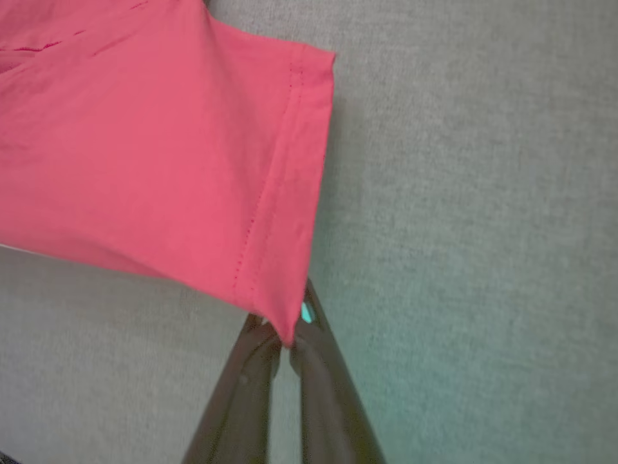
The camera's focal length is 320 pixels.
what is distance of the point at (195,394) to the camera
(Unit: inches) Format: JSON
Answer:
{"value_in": 6.1}
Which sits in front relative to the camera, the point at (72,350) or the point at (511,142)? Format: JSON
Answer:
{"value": "point at (511,142)"}
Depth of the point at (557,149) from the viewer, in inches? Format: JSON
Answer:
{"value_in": 5.7}
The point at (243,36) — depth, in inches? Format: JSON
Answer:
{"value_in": 7.1}
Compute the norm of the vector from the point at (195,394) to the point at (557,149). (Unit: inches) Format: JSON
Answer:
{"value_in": 8.1}
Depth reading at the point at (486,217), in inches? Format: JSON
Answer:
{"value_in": 5.7}
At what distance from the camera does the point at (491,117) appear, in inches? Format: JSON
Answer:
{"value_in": 6.0}
